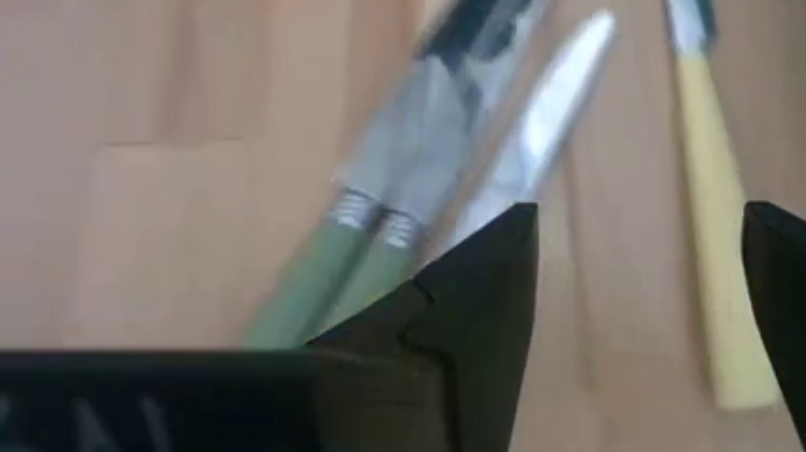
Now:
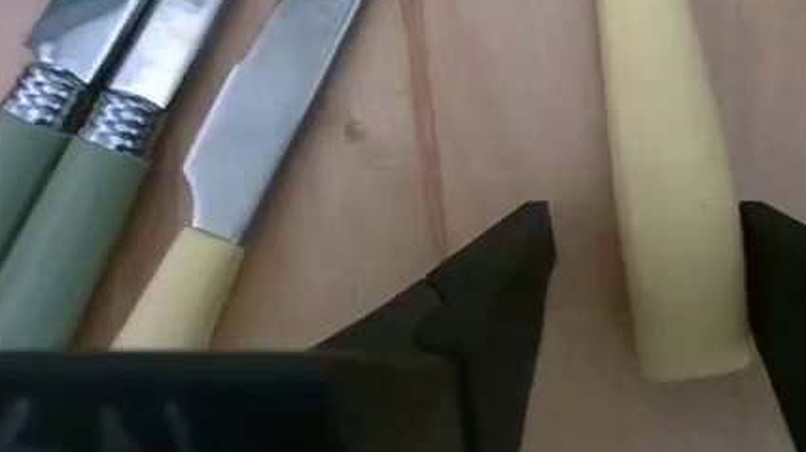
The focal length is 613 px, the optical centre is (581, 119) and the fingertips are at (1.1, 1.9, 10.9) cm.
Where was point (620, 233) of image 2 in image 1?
[702, 312]
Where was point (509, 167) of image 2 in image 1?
[628, 283]
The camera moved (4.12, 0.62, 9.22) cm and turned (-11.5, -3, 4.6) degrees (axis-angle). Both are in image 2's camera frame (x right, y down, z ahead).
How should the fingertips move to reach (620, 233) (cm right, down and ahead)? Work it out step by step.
Same point in image 1: (702, 312)
Lens distortion: small
With the camera's turn undone = (702, 312) rotated by (11.5, 3, -4.6) degrees = (740, 174)
Shift in x = 740 - 620 = 120 px
Pixels from centre = 740 - 581 = 159 px
Depth = (focal length × move right - pixels from centre × move ahead) / shift = (613 × 4.12 - 159 × 9.22) / 120 = (2525.56 - 1465.98) / 120 = 1059.58 / 120 = 8.8 cm
Right of the camera = (x - centre x) × depth / focal length = (620 - 581) × 8.8 / 613 = 0.6 cm
Down from the camera = (y - centre y) × depth / focal length = (233 - 119) × 8.8 / 613 = 1.6 cm
Offset = (right, down, depth) - fingertips = (0.6, 1.6, 8.8) - (1.1, 1.9, 10.9) = (-0.5, -0.3, -2.1) cm
Between the fingers? yes
